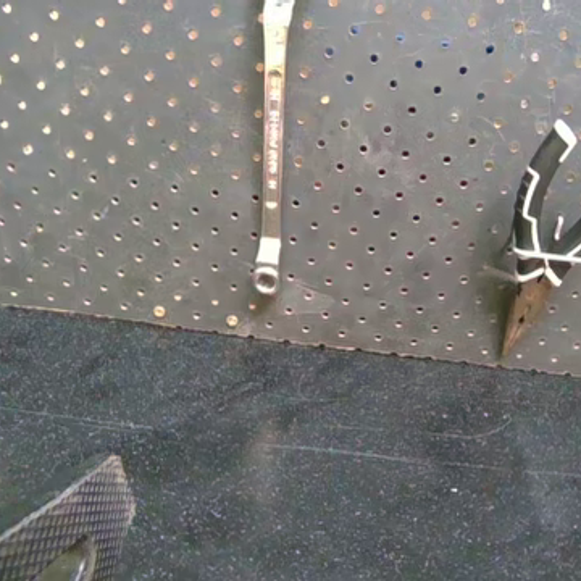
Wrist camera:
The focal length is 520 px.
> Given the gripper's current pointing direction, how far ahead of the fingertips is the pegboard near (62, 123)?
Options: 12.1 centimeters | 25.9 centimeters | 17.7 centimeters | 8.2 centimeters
25.9 centimeters
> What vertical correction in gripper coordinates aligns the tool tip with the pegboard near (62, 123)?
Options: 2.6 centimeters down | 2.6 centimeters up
2.6 centimeters up
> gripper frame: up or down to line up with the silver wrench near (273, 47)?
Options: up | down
up
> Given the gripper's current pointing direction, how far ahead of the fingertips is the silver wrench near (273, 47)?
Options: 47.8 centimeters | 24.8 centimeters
24.8 centimeters
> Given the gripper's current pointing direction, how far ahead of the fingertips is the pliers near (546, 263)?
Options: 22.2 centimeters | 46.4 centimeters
22.2 centimeters
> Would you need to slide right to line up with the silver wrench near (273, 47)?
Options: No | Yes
No
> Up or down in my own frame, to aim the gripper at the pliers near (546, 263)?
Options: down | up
down
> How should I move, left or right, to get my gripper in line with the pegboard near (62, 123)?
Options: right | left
left
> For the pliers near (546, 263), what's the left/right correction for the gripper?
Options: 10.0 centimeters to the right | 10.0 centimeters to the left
10.0 centimeters to the right
